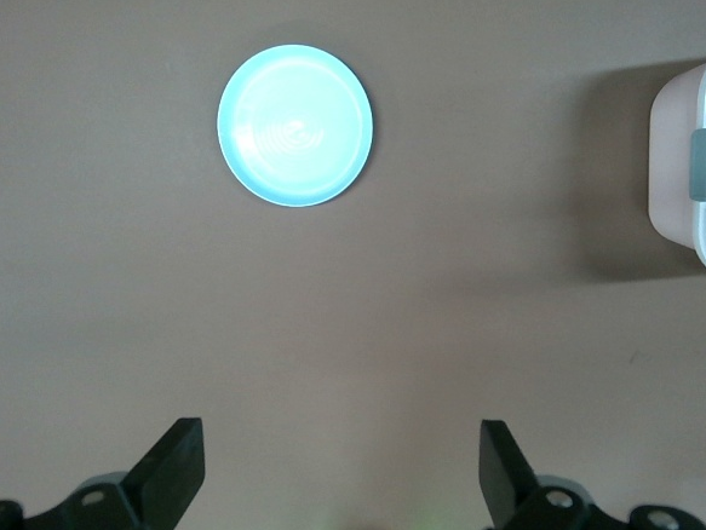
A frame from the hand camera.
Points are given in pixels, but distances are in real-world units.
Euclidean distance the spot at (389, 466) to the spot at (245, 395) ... 228 millimeters
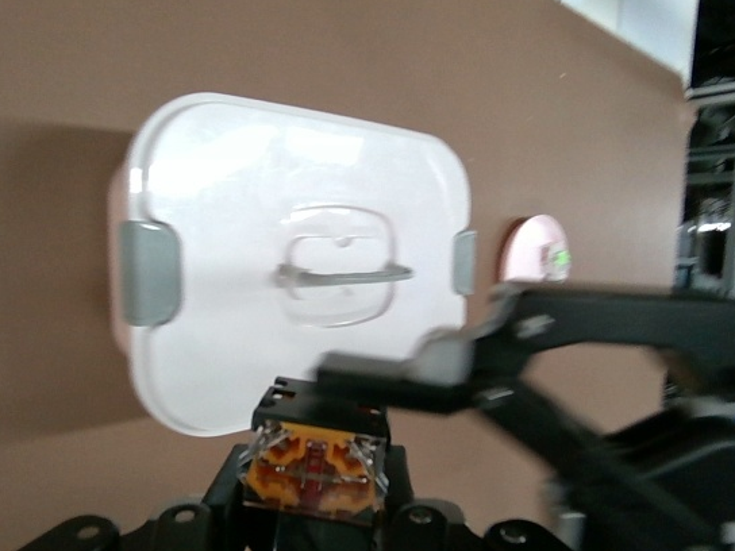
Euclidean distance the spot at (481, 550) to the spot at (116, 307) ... 416 millimeters
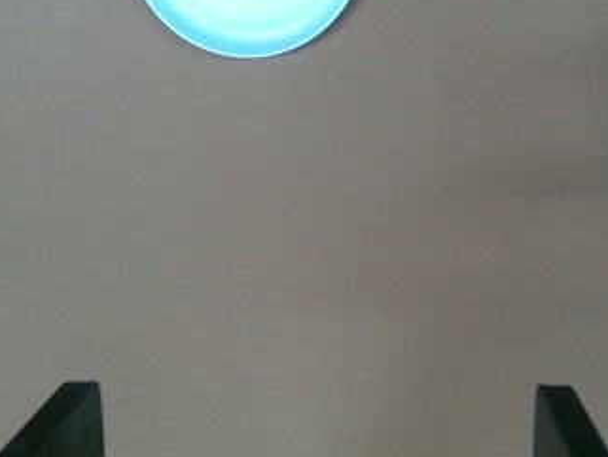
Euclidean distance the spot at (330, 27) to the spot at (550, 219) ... 241 millimeters
